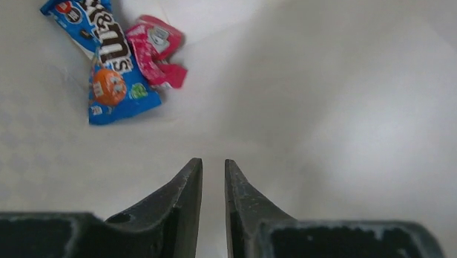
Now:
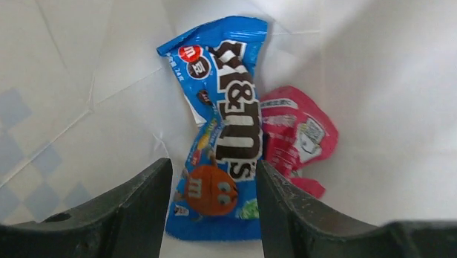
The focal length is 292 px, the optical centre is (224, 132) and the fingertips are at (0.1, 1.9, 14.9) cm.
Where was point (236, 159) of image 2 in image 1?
[114, 59]
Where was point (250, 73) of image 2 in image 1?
[108, 9]
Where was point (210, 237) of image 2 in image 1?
[119, 118]
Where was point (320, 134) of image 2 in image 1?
[166, 34]
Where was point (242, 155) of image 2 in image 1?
[117, 55]
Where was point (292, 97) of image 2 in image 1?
[143, 19]
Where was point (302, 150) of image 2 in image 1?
[155, 44]
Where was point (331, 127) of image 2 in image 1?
[175, 30]
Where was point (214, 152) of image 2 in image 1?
[100, 60]
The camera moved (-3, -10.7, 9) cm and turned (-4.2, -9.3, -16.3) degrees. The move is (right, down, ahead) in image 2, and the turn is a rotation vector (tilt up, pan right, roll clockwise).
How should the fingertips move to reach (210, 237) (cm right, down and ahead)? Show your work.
In image 1: (119, 118)
Lens distortion: small
Without the rotation = (119, 118) rotated by (4.2, 9.3, 16.3) degrees = (179, 76)
Shift in y = 76 − 237 = -161 px
Pixels from centre = 76 − 132 = -56 px
Depth = (focal length × move down − pixels from centre × move ahead) / shift = (292 × (-10.7) − (-56) × 9) / (-161) = (-3124.4 − (-504)) / (-161) = -2620.4 / (-161) = 16.3 cm
Right of the camera = (x − centre x) × depth / focal length = (210 − 224) × 16.3 / 292 = -0.8 cm
Down from the camera = (y − centre y) × depth / focal length = (237 − 132) × 16.3 / 292 = 5.9 cm
Offset = (right, down, depth) − fingertips = (-0.8, 5.9, 16.3) − (0.1, 1.9, 14.9) = (-0.9, 4.0, 1.4) cm
Would closing now pinch that exact spot? no
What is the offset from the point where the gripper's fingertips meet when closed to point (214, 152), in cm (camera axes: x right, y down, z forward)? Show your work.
In image 1: (100, 60)
Lens distortion: small
Without the rotation = (100, 60) rotated by (4.2, 9.3, 16.3) degrees = (177, 16)
Shift in y = 16 − 152 = -136 px
Pixels from centre = 16 − 132 = -116 px
Depth = (focal length × move down − pixels from centre × move ahead) / shift = (292 × (-10.7) − (-116) × 9) / (-136) = (-3124.4 − (-1044)) / (-136) = -2080.4 / (-136) = 15.3 cm
Right of the camera = (x − centre x) × depth / focal length = (214 − 224) × 15.3 / 292 = -0.5 cm
Down from the camera = (y − centre y) × depth / focal length = (152 − 132) × 15.3 / 292 = 1.0 cm
Offset = (right, down, depth) − fingertips = (-0.5, 1.0, 15.3) − (0.1, 1.9, 14.9) = (-0.6, -0.9, 0.4) cm
Would closing now pinch that exact spot? maybe
